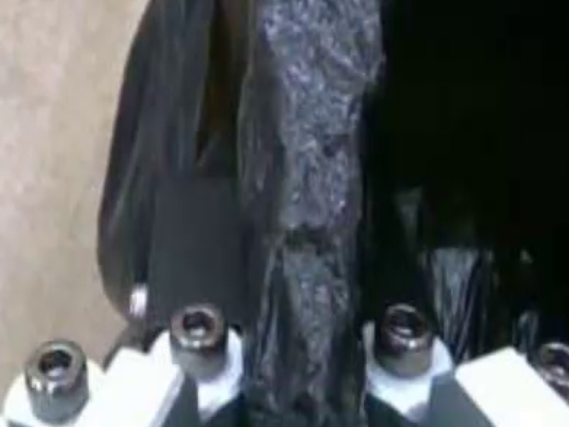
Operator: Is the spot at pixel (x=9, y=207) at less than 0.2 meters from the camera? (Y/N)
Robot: N.
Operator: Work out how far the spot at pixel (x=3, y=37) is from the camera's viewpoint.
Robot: Around 55.5 centimeters.
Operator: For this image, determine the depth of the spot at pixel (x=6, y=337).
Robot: Around 44.7 centimeters.
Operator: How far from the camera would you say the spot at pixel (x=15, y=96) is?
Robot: Around 53.0 centimeters.
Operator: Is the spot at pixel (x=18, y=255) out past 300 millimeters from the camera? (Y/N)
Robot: Y.
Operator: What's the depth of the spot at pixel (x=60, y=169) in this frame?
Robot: Around 49.8 centimeters.
